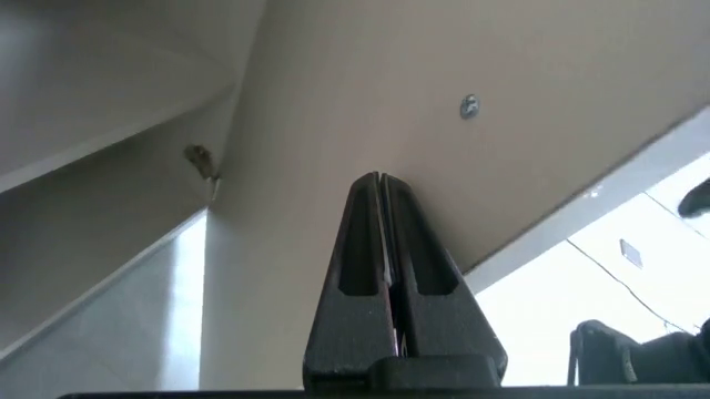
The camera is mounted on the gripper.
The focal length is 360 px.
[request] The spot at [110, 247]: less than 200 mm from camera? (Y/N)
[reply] N
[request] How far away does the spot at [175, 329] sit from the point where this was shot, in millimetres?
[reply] Around 647 mm
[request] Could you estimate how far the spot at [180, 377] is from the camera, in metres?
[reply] Around 0.616 m
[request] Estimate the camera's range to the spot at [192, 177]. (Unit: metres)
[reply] Around 0.627 m
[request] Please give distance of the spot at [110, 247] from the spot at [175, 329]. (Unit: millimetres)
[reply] Around 196 mm
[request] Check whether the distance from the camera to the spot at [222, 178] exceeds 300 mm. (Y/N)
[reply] Y
